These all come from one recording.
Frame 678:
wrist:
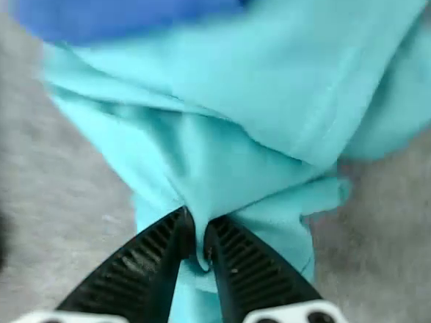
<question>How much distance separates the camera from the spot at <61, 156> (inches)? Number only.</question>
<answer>9.5</answer>
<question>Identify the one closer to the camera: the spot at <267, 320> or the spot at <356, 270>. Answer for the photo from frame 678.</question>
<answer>spot at <267, 320></answer>
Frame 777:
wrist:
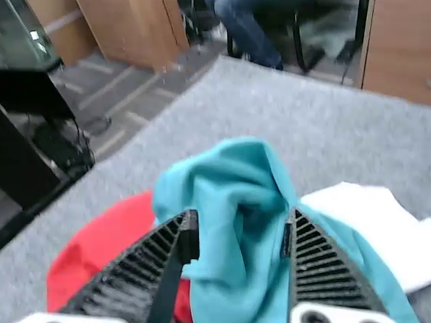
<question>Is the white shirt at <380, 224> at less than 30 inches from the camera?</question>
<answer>Yes</answer>
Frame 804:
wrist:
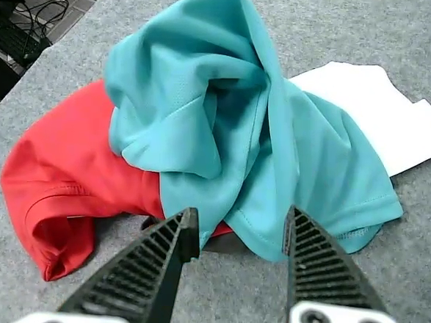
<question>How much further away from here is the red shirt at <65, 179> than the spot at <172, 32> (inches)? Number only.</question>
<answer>3.7</answer>
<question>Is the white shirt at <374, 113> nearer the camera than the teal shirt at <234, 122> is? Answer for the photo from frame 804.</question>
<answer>No</answer>
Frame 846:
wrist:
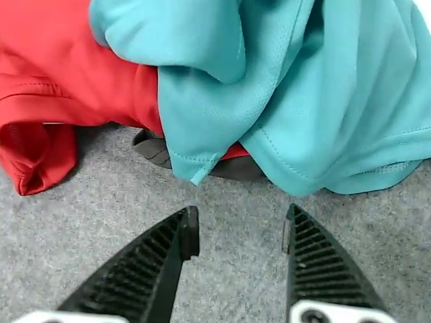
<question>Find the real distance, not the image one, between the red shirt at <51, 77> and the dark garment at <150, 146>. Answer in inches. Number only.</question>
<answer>2.8</answer>
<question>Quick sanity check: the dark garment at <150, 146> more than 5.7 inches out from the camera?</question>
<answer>Yes</answer>
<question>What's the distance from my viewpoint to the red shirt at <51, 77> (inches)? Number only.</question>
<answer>7.8</answer>
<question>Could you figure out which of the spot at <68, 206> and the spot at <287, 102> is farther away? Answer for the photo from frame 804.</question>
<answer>spot at <68, 206></answer>
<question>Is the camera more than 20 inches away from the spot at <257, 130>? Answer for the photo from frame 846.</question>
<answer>No</answer>
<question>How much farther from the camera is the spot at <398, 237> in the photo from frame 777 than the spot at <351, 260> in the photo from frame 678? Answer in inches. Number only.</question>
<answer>2.7</answer>
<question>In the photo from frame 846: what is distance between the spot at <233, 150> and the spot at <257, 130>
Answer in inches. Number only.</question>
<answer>0.9</answer>
